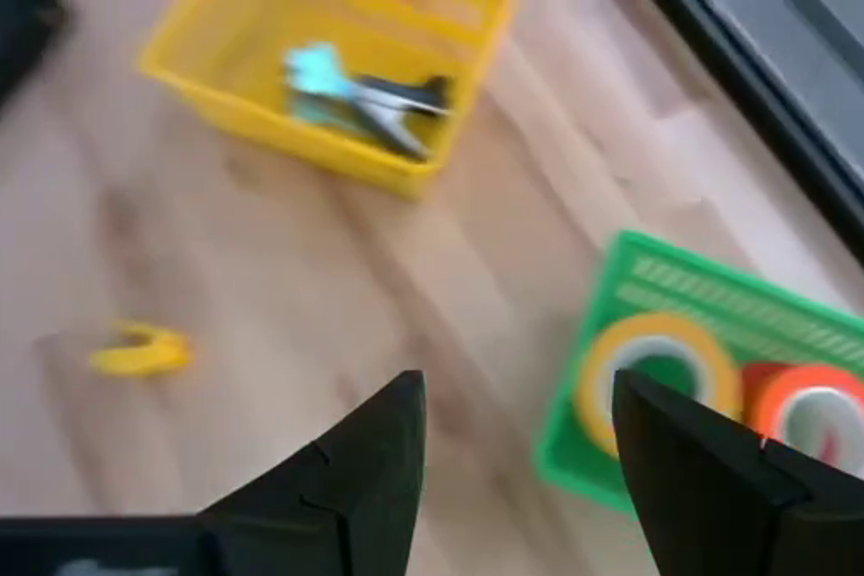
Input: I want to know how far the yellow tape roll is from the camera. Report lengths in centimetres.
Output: I'd say 23.9 centimetres.
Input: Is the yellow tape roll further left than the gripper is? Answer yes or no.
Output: No.
